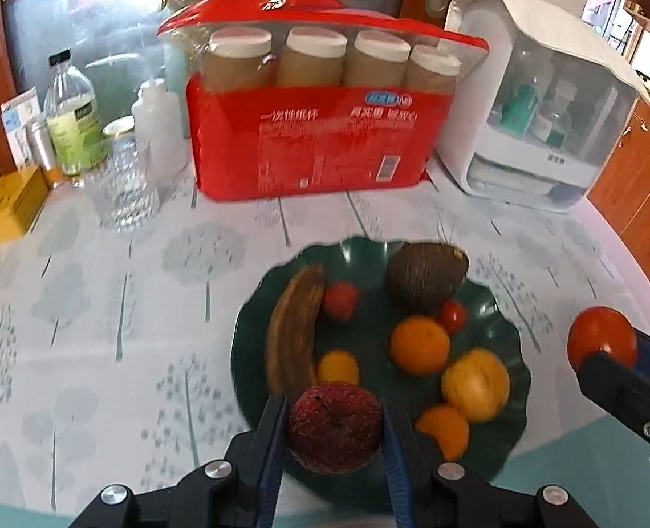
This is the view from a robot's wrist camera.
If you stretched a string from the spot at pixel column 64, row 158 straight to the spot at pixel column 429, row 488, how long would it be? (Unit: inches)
around 20.6 in
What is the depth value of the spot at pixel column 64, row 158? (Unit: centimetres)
around 36.5 cm
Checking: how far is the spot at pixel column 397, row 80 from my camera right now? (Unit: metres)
around 0.317 m
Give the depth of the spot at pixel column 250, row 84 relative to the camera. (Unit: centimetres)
around 27.8 cm
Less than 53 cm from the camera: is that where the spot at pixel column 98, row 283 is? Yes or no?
yes
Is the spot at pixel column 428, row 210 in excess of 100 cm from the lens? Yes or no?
no
